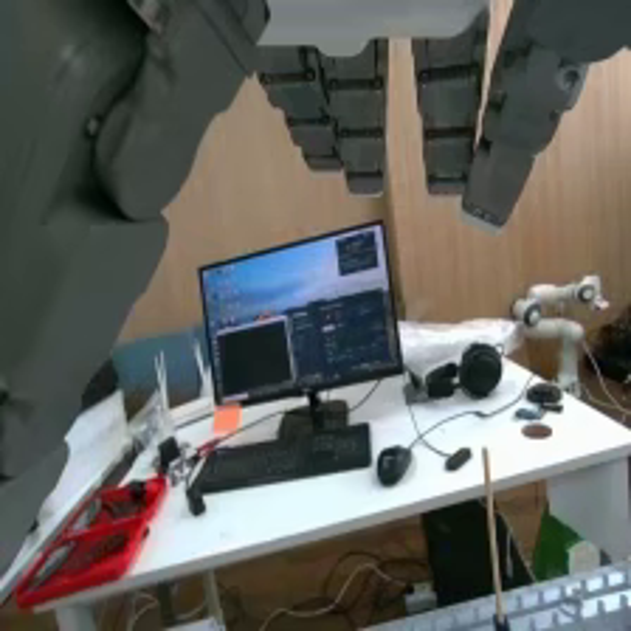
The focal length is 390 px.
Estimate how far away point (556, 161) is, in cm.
264.9
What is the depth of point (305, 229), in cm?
276.6
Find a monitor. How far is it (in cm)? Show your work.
Location: (319, 314)
Edges: (207, 331), (393, 299)
Span in pixels = √((393 − 207)² + (331 − 299)²) = 189 px
Physical span ≈ 53.2 cm
Distance from the camera = focal length × physical span ÷ span in pixels = 390 × 53.2 ÷ 189 = 109.8 cm
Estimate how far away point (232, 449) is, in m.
1.055
